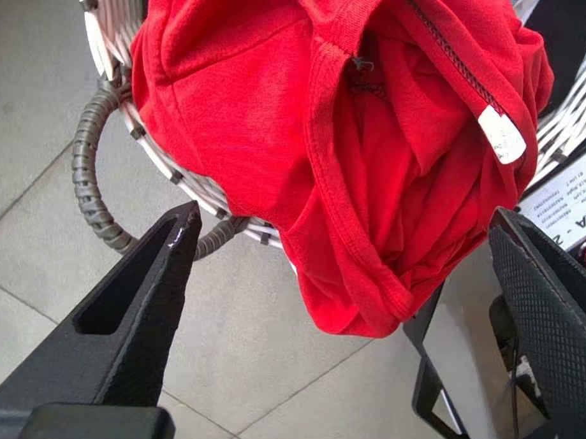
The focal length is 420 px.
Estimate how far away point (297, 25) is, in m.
0.18
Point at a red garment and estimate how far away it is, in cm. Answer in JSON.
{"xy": [335, 137], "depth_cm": 20.2}
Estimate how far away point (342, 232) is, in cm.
22.7
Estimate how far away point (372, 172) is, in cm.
21.9
